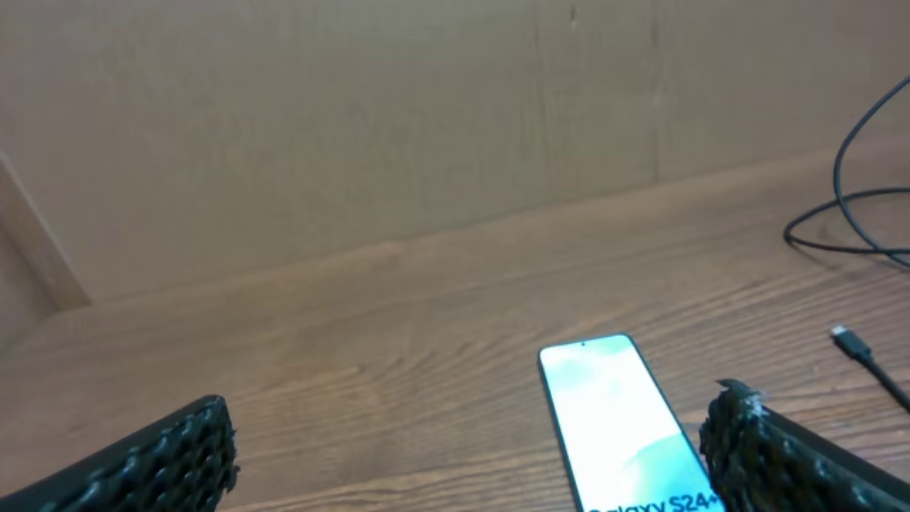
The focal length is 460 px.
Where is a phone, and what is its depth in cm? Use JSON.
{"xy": [633, 464], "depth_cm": 27.4}
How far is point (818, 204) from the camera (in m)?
0.503
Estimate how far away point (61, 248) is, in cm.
61.6
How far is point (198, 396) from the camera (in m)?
0.426
